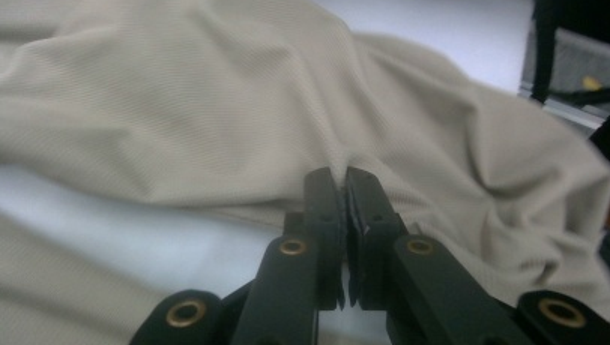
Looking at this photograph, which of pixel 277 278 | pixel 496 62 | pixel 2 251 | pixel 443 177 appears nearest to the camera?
pixel 277 278

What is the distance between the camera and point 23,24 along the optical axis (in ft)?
0.465

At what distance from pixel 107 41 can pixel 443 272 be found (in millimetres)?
138

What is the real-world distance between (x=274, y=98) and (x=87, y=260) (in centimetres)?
7.9

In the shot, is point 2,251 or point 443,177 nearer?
point 2,251

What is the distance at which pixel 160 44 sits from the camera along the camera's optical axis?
0.131 meters

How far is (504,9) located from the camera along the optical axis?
19.0 cm

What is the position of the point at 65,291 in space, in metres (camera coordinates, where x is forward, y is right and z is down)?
(0.086, -0.064, 0.032)

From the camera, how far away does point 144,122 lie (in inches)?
4.41

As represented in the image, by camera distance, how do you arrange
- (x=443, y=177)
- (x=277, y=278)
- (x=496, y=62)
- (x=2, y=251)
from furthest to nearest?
1. (x=496, y=62)
2. (x=443, y=177)
3. (x=2, y=251)
4. (x=277, y=278)

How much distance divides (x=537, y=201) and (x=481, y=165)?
0.023m

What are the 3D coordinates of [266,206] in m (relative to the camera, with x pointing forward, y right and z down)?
(0.102, -0.012, 0.011)

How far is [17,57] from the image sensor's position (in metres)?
0.117

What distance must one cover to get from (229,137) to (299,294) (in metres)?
0.068

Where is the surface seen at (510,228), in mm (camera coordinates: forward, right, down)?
(112, 71, 20)

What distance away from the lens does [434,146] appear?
0.124 meters

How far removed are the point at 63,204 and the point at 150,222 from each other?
0.026 metres

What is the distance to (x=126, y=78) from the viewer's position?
120 mm

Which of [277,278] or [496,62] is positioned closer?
[277,278]

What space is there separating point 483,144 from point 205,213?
10.6cm

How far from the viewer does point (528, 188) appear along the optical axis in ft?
0.405

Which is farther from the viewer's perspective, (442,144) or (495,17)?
(495,17)

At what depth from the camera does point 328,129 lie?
0.114m
